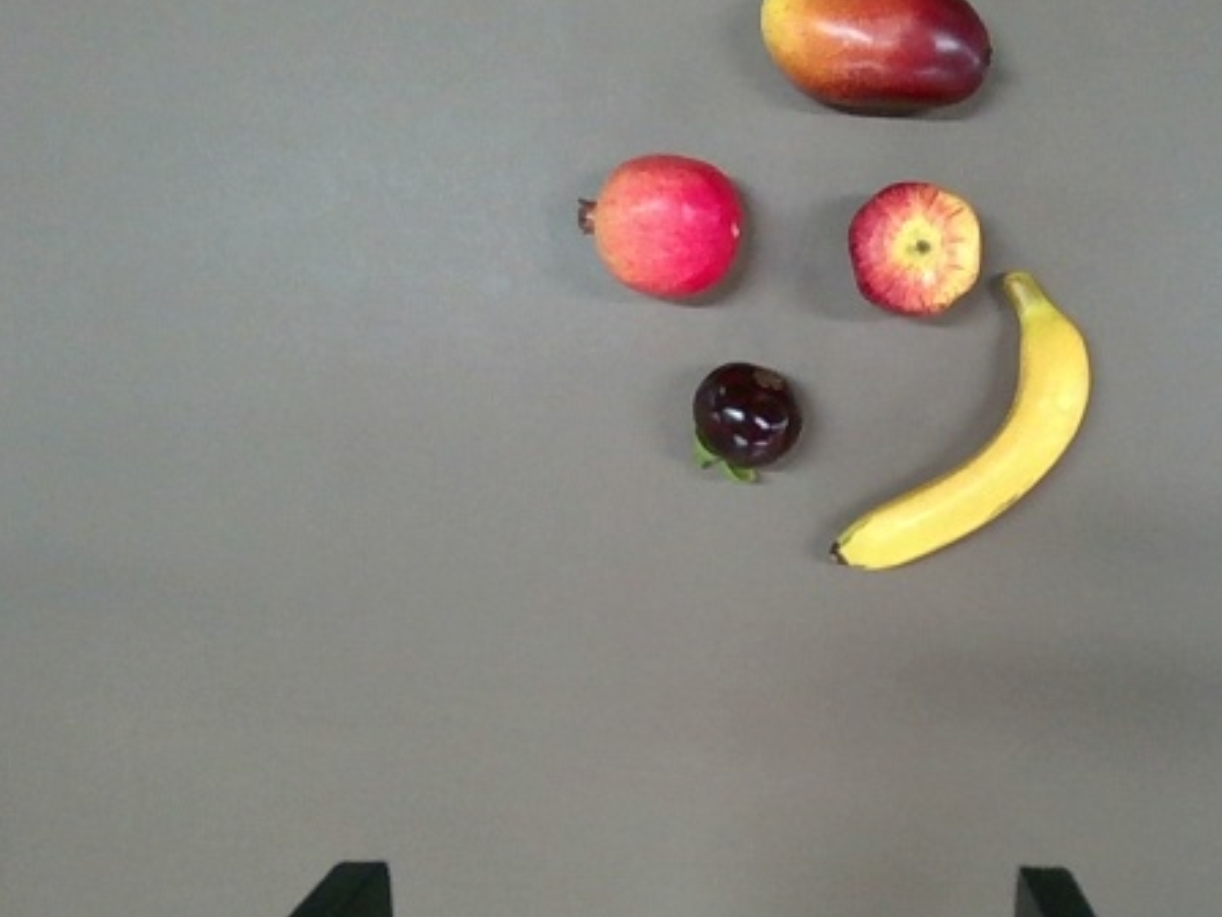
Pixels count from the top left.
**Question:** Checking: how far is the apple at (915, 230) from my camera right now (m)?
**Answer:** The camera is 0.540 metres from the apple at (915, 230).

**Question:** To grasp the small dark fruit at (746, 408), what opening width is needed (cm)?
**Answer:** Probably around 5.8 centimetres.

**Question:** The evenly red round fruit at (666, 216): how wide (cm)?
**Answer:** Probably around 7.7 centimetres.

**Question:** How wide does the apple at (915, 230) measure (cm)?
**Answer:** Somewhere near 6.7 centimetres.

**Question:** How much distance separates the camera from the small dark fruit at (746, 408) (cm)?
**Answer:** That's 57.2 centimetres.

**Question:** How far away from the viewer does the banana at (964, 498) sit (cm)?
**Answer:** Its depth is about 58.7 centimetres.

